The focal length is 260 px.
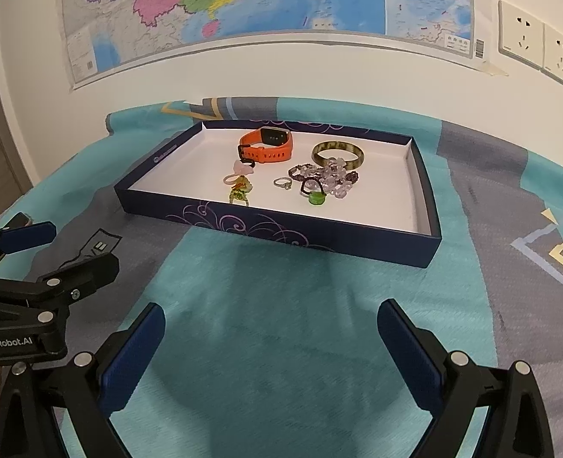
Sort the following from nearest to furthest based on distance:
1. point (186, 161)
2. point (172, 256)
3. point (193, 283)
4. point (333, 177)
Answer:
point (193, 283), point (172, 256), point (333, 177), point (186, 161)

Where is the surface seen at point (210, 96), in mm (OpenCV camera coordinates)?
(-125, -239, 421)

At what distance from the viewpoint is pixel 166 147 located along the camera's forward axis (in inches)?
11.69

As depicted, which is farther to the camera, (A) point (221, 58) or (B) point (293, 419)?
(A) point (221, 58)

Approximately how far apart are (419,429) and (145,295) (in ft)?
0.65

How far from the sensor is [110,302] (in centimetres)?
16.3

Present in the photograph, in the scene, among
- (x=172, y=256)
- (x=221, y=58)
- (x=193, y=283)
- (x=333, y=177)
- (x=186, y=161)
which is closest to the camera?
(x=193, y=283)

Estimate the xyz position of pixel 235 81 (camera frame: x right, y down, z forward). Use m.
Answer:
(-0.075, -0.250, 0.390)

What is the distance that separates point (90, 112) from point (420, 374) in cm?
82.7

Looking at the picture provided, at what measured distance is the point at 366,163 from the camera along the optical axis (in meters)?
0.29

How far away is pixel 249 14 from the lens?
306mm

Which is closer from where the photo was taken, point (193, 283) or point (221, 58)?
point (193, 283)

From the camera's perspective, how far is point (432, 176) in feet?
0.88

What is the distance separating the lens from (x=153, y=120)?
0.46m

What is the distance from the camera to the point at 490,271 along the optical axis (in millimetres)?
165

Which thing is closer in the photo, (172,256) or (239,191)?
(172,256)

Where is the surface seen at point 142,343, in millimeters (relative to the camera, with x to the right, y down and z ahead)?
(-51, 42, 80)

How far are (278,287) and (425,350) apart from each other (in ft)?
0.38

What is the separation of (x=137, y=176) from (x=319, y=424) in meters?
0.28

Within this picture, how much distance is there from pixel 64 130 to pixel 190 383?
938mm

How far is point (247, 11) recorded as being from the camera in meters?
0.30

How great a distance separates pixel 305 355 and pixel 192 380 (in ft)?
0.22

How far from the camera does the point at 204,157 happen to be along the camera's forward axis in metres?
0.32
